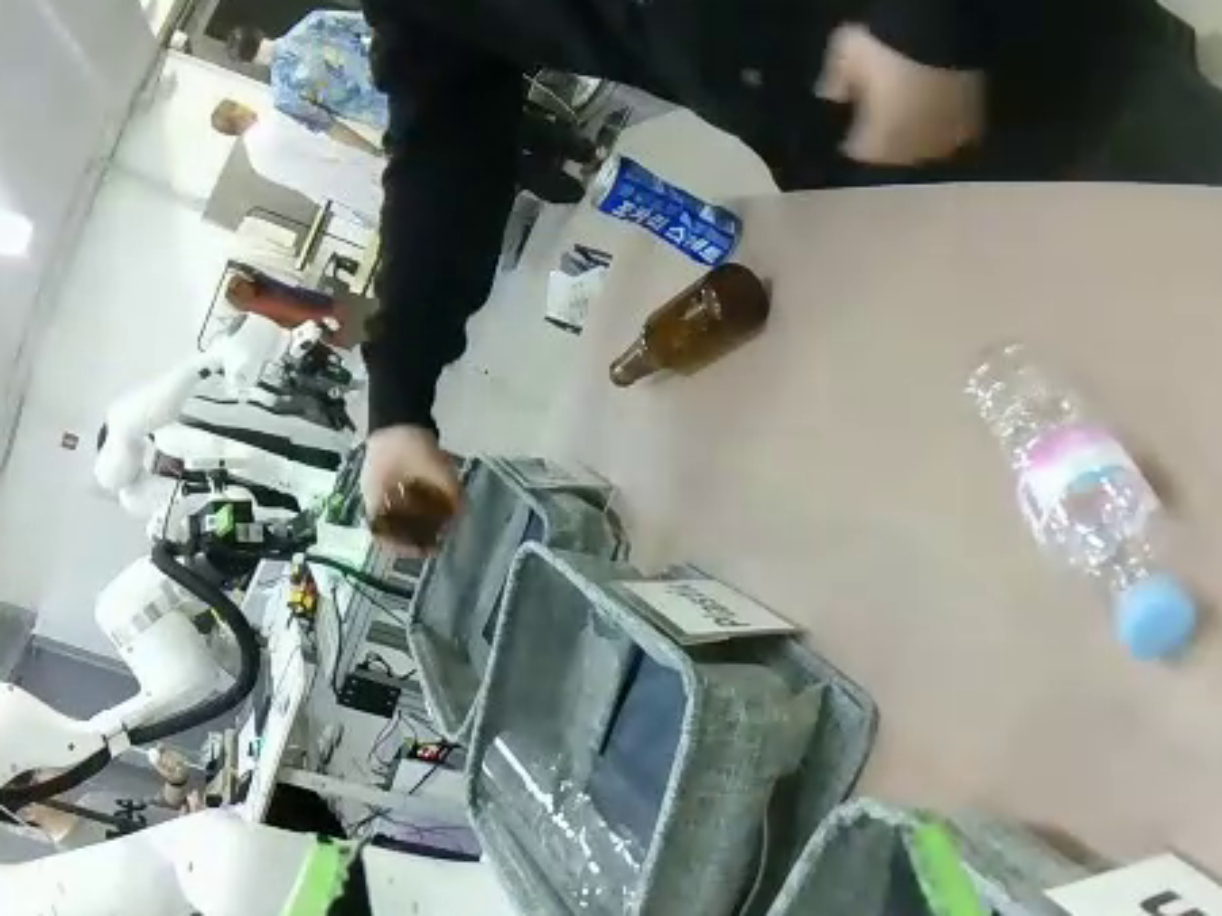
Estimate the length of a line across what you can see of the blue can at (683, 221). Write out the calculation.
Actual size ~ 12.1 cm
Endpoints: (609, 183), (735, 248)
Size in the image = sqrt((735 - 609)**2 + (248 - 183)**2) = 142 px
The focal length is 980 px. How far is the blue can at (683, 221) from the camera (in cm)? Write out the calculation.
Depth = focal length * actual size / size in the image = 980 * 12.1 / 142 = 83.5 cm
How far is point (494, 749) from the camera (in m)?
0.74
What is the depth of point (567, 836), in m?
0.66
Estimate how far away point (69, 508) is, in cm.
526.3
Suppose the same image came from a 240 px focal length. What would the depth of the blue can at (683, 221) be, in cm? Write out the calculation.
Depth = focal length * actual size / size in the image = 240 * 12.1 / 142 = 20.5 cm
